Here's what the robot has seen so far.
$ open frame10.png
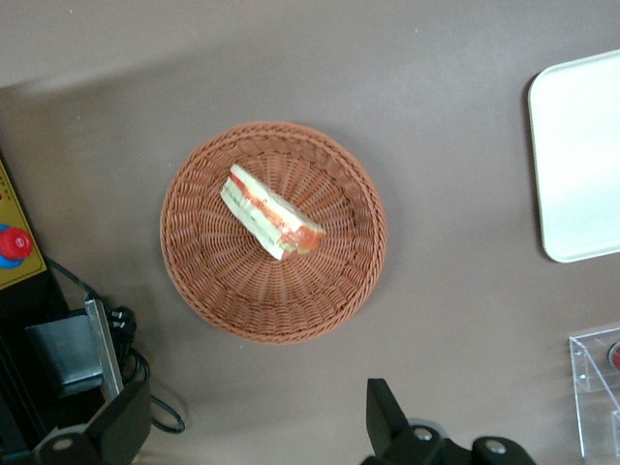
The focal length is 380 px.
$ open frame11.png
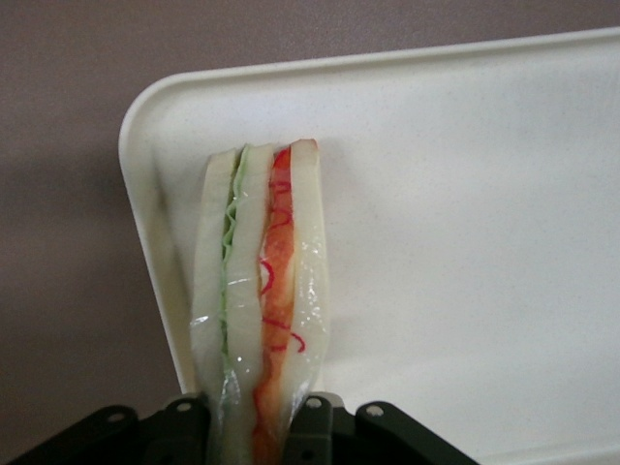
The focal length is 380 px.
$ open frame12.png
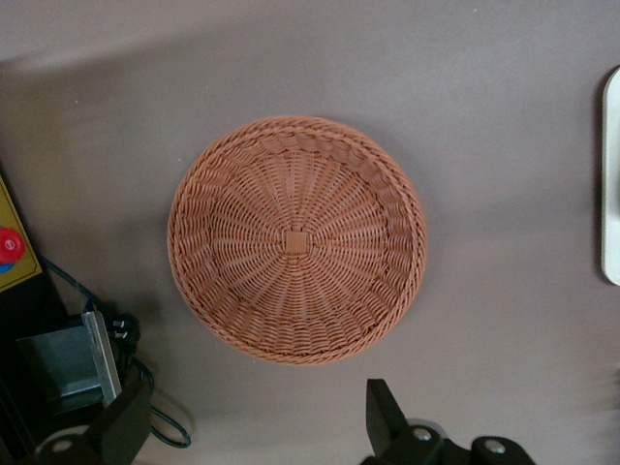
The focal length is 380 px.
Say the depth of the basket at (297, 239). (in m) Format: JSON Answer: {"answer_m": 0.458}
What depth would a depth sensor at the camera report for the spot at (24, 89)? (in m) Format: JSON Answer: {"answer_m": 0.437}
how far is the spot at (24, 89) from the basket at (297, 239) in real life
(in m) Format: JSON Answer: {"answer_m": 0.364}
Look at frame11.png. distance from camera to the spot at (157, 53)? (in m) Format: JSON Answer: {"answer_m": 0.158}
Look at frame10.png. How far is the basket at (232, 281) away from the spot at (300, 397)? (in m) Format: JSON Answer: {"answer_m": 0.221}
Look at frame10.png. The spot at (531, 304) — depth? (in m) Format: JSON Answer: {"answer_m": 0.555}
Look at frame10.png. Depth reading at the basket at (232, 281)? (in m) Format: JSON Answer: {"answer_m": 0.541}
